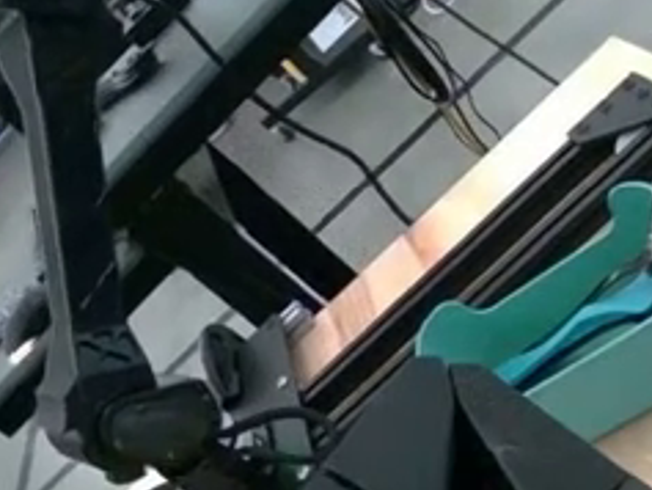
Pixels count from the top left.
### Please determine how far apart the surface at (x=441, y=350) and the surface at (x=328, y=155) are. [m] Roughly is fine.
Around 2.8m

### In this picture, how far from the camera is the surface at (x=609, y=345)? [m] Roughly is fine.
Around 0.4m

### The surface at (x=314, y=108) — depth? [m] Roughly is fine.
Around 3.8m

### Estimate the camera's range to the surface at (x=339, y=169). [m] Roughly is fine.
Around 3.2m

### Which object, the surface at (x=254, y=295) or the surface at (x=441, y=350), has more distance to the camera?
The surface at (x=254, y=295)

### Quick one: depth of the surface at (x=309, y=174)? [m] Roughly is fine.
Around 3.3m

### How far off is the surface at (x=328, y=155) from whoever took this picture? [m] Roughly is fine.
Around 3.3m

